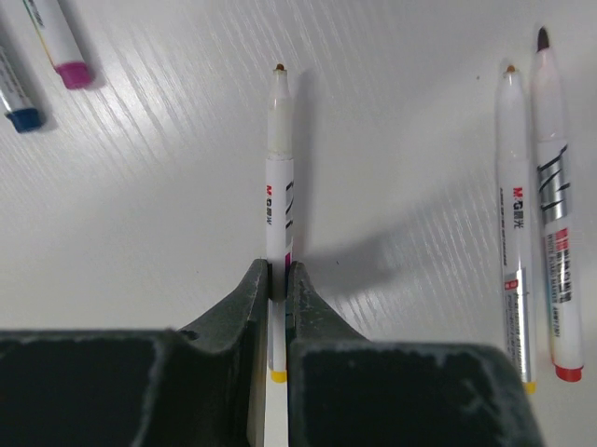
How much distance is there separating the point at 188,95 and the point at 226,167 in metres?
0.029

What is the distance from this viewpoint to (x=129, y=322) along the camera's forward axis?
6.67 inches

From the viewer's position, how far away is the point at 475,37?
0.119 m

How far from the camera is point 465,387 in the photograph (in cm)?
3.2

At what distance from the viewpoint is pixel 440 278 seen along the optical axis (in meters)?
0.146

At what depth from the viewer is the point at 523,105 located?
0.406ft

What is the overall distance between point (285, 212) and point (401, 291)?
59mm

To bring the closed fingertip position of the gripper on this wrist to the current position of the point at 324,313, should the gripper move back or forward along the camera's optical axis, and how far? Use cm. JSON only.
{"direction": "back", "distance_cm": 5.8}

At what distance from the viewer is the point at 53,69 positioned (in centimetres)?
13.7

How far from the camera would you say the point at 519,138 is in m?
0.126

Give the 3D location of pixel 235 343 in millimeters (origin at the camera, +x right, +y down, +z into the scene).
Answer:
(-12, 22, 69)

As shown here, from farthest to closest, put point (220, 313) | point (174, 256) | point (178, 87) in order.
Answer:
point (174, 256), point (178, 87), point (220, 313)

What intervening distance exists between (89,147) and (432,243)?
141 millimetres

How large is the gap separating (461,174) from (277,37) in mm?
82

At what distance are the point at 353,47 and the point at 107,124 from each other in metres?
0.097

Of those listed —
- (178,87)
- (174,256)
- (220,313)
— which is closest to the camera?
(220,313)

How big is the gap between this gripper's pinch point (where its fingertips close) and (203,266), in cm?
4.2

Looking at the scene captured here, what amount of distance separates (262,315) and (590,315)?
13.8 cm

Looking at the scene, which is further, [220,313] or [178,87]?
[178,87]

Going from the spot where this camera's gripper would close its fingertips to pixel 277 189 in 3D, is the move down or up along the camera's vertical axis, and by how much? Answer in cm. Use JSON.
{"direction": "up", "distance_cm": 3.2}

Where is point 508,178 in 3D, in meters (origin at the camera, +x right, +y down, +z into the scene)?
(0.076, -0.017, 0.131)

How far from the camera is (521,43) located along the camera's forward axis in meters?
0.118

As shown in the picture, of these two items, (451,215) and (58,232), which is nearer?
(451,215)

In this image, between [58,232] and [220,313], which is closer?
[220,313]

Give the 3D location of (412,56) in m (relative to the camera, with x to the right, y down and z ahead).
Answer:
(0.039, -0.058, 0.123)

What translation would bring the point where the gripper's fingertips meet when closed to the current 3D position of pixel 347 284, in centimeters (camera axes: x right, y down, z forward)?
(1.9, 0.5, 0.2)

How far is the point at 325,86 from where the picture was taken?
0.422ft
